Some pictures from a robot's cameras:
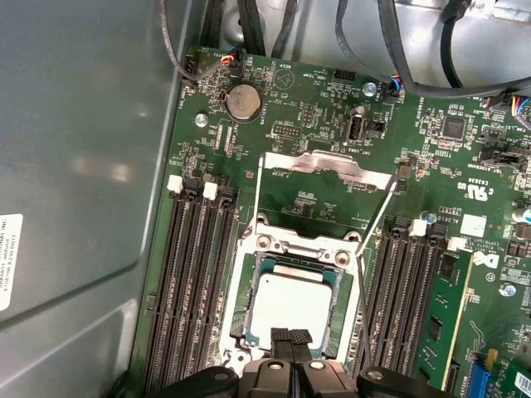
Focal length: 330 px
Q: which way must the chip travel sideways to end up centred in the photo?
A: Left.
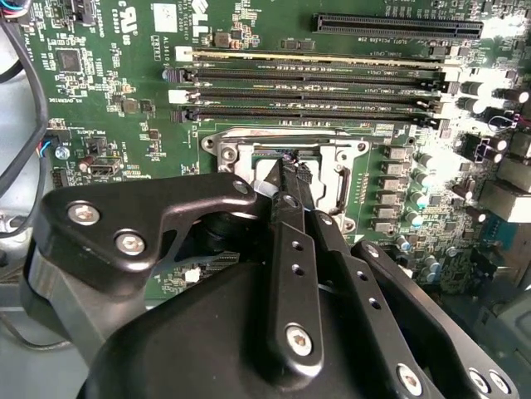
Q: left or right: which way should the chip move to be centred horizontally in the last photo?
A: Right.
